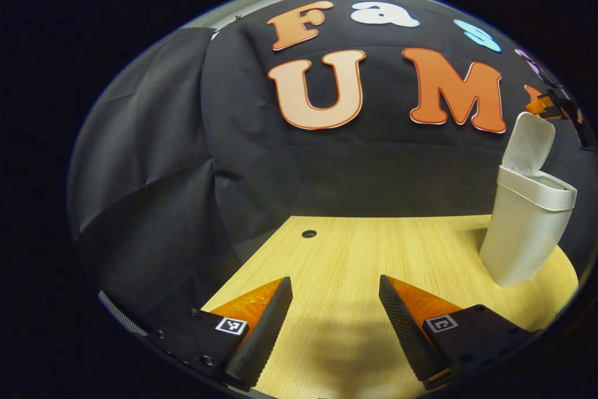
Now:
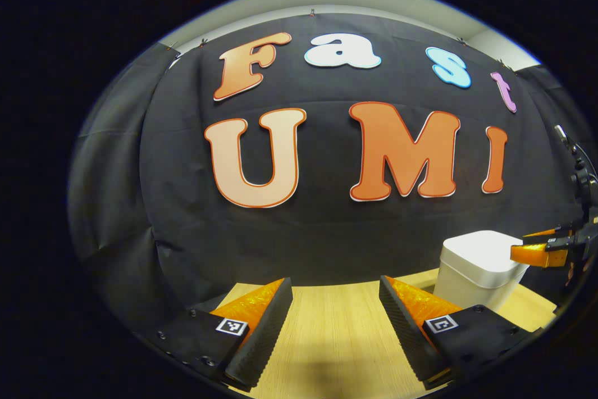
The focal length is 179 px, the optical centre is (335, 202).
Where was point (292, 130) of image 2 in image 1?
[354, 65]
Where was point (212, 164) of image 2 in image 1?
[277, 96]
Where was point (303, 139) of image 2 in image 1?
[364, 72]
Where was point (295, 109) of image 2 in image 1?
[354, 50]
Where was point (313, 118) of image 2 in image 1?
[371, 57]
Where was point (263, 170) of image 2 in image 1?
[327, 97]
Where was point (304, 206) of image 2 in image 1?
[367, 127]
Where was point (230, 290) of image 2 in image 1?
[281, 225]
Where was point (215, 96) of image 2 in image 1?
[275, 47]
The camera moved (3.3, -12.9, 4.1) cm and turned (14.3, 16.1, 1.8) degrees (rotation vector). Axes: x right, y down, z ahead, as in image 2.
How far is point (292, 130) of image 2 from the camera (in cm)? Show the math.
Match in image 1: (354, 65)
Lens distortion: too large to triangulate
Estimated depth ≈ 42.9 cm
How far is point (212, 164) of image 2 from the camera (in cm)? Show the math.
Match in image 1: (277, 96)
Lens distortion: too large to triangulate
Estimated depth ≈ 43.2 cm
